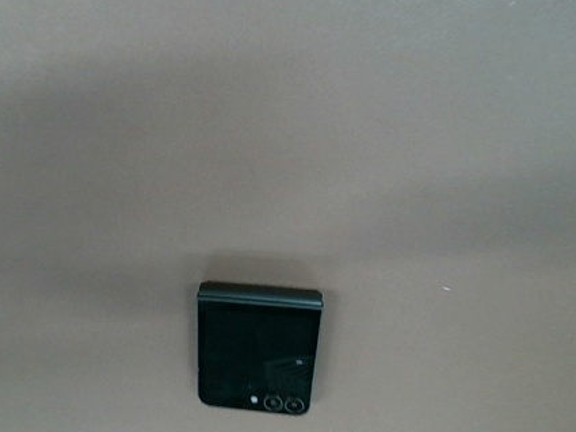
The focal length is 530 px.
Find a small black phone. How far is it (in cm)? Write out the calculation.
Location: (260, 346)
Edges: (197, 341), (316, 354)
Apparent size = √((316 − 197)² + (354 − 341)²) = 120 px
Real size ≈ 6.9 cm
Distance from the camera = focal length × real size ÷ apparent size = 530 × 6.9 ÷ 120 = 30.5 cm
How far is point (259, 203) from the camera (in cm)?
28.6
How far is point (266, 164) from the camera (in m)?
0.277
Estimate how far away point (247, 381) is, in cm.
31.9
